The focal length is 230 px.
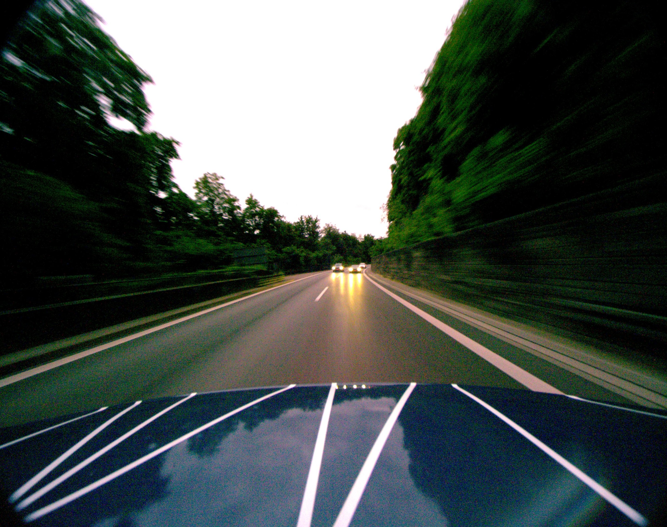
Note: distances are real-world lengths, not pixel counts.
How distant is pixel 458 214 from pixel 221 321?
13055 mm

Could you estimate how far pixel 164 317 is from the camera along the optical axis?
7446 mm

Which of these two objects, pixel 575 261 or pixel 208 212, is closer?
pixel 575 261

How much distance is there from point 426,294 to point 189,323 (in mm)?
9714

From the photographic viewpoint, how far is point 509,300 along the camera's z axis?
566cm

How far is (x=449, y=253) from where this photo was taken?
9.03m

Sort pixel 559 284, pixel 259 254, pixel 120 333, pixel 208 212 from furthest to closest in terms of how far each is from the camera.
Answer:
1. pixel 208 212
2. pixel 259 254
3. pixel 120 333
4. pixel 559 284

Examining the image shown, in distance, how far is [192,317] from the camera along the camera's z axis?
781 centimetres

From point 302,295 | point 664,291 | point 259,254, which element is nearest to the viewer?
point 664,291

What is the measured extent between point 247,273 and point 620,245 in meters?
14.9

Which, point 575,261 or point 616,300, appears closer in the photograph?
point 616,300

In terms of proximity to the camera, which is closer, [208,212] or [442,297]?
[442,297]

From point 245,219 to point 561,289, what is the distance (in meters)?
64.6

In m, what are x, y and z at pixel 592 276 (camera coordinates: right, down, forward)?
(4.19, 0.17, 3.81)

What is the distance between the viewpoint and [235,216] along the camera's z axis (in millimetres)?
54567

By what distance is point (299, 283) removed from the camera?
65.2 ft

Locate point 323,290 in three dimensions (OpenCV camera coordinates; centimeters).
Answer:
(-70, 154, 1472)

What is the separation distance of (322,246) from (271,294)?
220 ft

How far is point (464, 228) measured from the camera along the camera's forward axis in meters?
13.7

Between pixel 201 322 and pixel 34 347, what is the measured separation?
3132 mm

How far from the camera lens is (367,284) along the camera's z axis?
17.7 meters

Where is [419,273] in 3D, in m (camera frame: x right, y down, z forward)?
(4.54, 0.38, 12.54)

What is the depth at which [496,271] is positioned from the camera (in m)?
6.17
